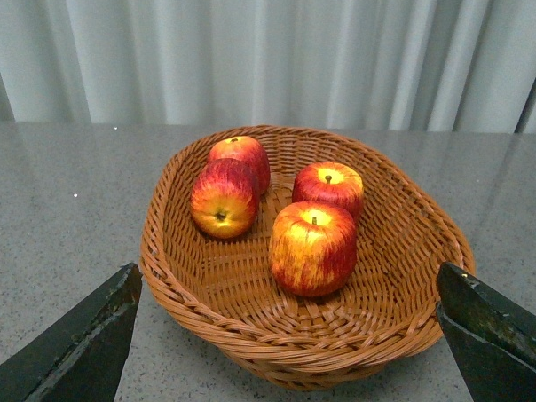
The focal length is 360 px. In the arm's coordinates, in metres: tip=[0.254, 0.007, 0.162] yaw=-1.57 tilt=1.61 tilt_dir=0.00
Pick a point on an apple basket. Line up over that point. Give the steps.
Apple basket: pixel (302, 343)
Spot straight below the gripper: below the picture
Error right in the picture ≈ 0.017 m
Error up in the picture ≈ 0.040 m
Picture right, in the arm's axes = (cos(yaw), sin(yaw)) = (cos(-1.57), sin(-1.57)) = (0.001, -1.000)
Picture up, in the arm's axes = (-sin(yaw), cos(yaw)) = (1.000, 0.001)
Move = error right · picture right + error up · picture up = 0.017 · (0.001, -1.000) + 0.040 · (1.000, 0.001) = (0.040, -0.017) m
Target = tip + move = (0.254, 0.007) + (0.040, -0.017) = (0.294, -0.010) m
Distance to move = √(0.040² + (-0.017)²) = 0.043 m
Already lined up (within 0.02 m)? 0.043 ≥ 0.02, so no
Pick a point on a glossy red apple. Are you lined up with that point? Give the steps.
Glossy red apple: pixel (243, 148)
Spot straight below the gripper: below the picture
Error right in the picture ≈ -0.016 m
Error up in the picture ≈ 0.269 m
Picture right, in the arm's axes = (cos(yaw), sin(yaw)) = (cos(-1.57), sin(-1.57)) = (0.001, -1.000)
Picture up, in the arm's axes = (-sin(yaw), cos(yaw)) = (1.000, 0.001)
Move = error right · picture right + error up · picture up = -0.016 · (0.001, -1.000) + 0.269 · (1.000, 0.001) = (0.269, 0.016) m
Target = tip + move = (0.254, 0.007) + (0.269, 0.016) = (0.523, 0.023) m
Distance to move = √(0.269² + 0.016²) = 0.269 m
Lined up (within 0.02 m)? 0.269 ≥ 0.02, so no
